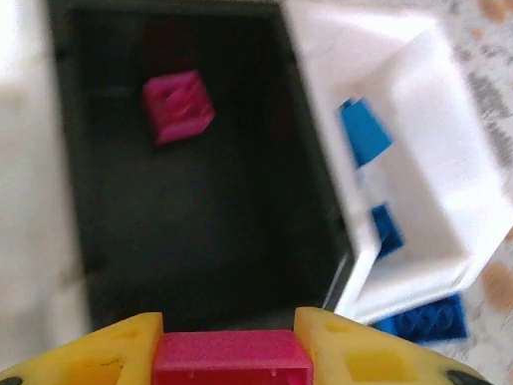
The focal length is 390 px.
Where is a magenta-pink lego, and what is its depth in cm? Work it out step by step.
Location: (178, 106)
Edge pixels: (169, 75), (188, 137)
Size in pixels = sqrt((188 - 169)**2 + (137 - 75)**2) = 65 px
Real size ~ 3.8 cm
Distance from the camera = focal length * real size / size in pixels = 390 * 3.8 / 65 = 22.8 cm
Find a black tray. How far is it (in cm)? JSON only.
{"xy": [214, 228], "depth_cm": 23.9}
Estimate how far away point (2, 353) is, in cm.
18.6
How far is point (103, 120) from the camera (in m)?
0.234
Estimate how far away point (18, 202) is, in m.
0.206
